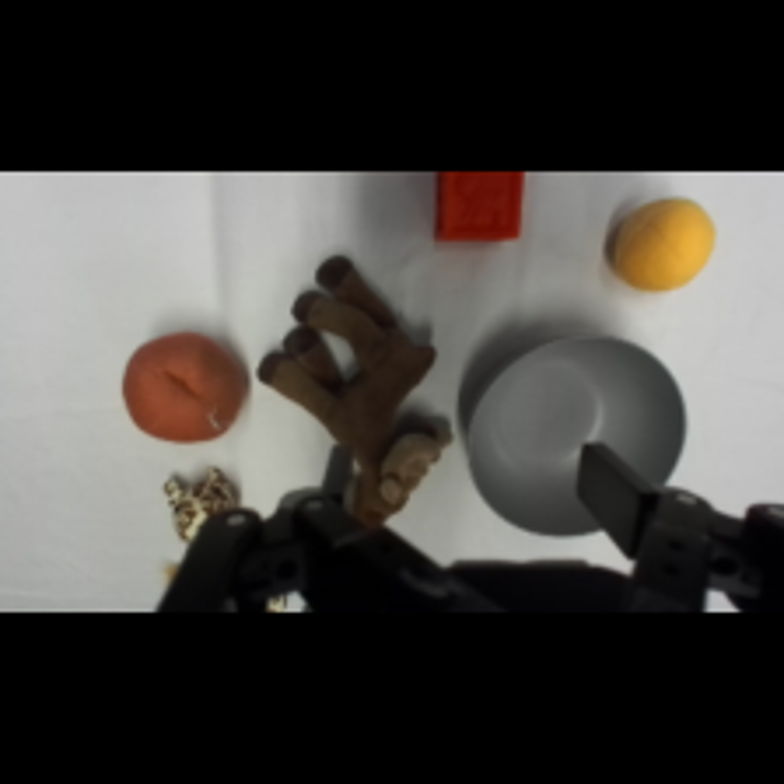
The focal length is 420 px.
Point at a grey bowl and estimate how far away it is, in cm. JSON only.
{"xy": [568, 421], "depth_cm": 40.0}
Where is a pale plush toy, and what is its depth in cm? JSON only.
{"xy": [201, 498], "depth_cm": 40.4}
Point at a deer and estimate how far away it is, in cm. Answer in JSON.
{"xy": [358, 376], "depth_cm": 34.8}
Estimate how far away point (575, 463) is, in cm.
41.0
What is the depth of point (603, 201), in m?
0.348
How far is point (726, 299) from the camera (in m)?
0.373
